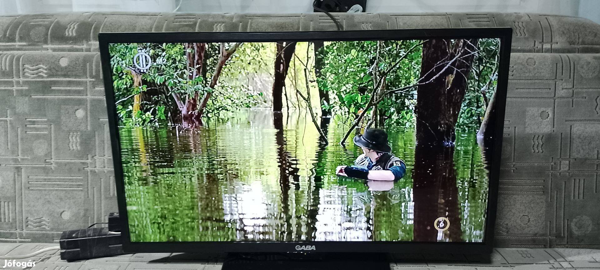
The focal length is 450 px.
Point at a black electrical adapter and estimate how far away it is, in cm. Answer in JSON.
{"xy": [91, 242], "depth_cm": 91.6}
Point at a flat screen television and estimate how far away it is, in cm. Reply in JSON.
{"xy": [306, 139], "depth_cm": 80.2}
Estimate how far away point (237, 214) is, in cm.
84.0
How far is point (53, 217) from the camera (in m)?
0.984
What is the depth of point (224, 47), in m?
0.787
